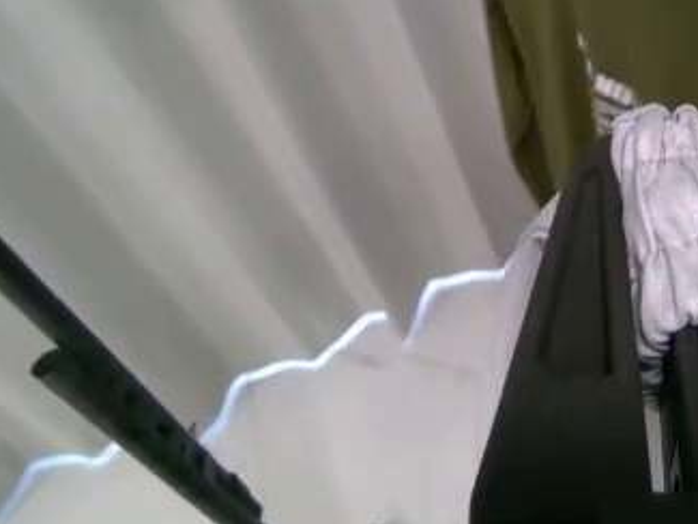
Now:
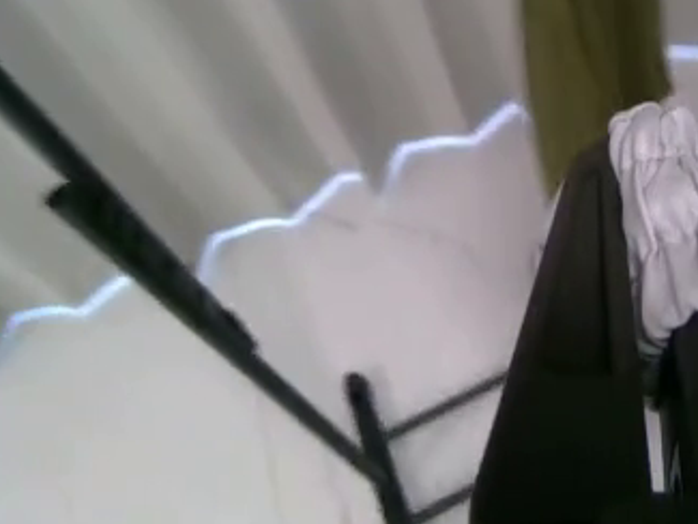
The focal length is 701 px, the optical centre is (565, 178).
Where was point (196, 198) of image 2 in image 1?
[219, 339]
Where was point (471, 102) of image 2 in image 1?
[500, 238]
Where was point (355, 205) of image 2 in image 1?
[382, 343]
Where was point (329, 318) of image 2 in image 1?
[350, 466]
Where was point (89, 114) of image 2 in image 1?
[117, 258]
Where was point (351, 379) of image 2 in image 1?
out of view
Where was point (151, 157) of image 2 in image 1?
[177, 299]
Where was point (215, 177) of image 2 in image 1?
[240, 316]
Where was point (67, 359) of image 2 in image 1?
[79, 515]
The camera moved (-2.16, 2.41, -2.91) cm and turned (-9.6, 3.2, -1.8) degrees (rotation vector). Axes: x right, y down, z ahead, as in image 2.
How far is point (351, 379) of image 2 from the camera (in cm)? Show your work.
Match in image 1: out of view, so can't triangulate
Depth by eye ≈ 117.4 cm
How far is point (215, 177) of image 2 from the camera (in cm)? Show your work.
Match in image 1: (240, 316)
Lens distortion: small
Corrected for the turn = (240, 316) rotated by (9.6, -3.2, 1.8) degrees = (195, 188)
Shift in x = 195 − 215 = -20 px
Pixels from centre = 195 − 565 = -370 px
Depth = (focal length × move right − pixels from centre × move ahead) ÷ shift = (701 × (-2.16) − (-370) × (-2.91)) ÷ (-20) = (-1514.16 − 1076.7) ÷ (-20) = -2590.86 ÷ (-20) = 129.5 cm
